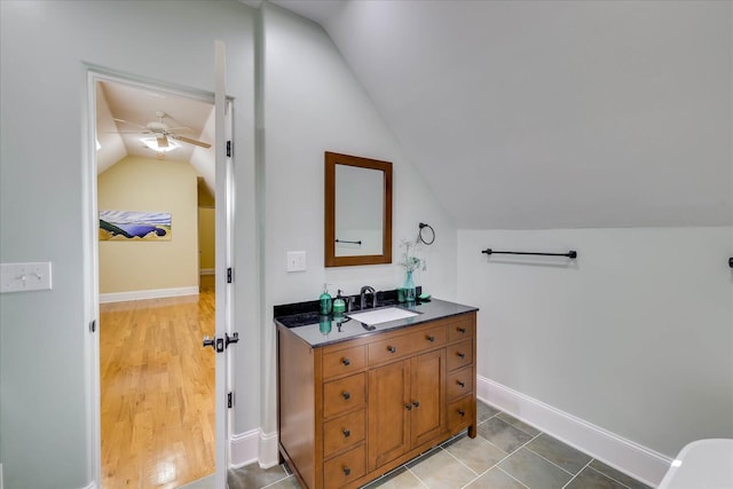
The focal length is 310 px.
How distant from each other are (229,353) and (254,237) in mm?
687

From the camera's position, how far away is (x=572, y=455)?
6.23 feet

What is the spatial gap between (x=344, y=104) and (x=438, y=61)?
67 centimetres

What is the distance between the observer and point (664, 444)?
1653mm

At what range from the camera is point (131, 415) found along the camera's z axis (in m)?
2.31

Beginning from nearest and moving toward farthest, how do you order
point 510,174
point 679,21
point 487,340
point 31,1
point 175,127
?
point 679,21 < point 31,1 < point 510,174 < point 487,340 < point 175,127

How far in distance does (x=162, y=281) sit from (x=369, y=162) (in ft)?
19.1

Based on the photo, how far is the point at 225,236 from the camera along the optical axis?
1229 mm

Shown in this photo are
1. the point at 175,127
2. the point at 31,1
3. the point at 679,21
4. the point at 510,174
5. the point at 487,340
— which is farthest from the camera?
the point at 175,127

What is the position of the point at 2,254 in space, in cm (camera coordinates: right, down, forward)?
(-153, 4, 132)

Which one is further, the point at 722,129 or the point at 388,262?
the point at 388,262

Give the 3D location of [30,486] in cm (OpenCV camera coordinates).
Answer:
(-147, 106, 138)

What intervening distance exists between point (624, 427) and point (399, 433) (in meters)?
1.30

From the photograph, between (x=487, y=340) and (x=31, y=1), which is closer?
(x=31, y=1)

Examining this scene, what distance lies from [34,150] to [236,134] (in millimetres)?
850

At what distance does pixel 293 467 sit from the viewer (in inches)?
65.9

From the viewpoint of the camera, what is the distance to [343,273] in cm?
212

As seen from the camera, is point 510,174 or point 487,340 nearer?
point 510,174

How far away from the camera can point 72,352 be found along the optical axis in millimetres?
1445

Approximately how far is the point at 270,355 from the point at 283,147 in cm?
123

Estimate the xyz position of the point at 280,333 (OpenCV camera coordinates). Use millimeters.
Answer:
(-500, 516, 1817)

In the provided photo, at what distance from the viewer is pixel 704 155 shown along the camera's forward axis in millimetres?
1316

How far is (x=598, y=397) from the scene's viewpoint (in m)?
1.91
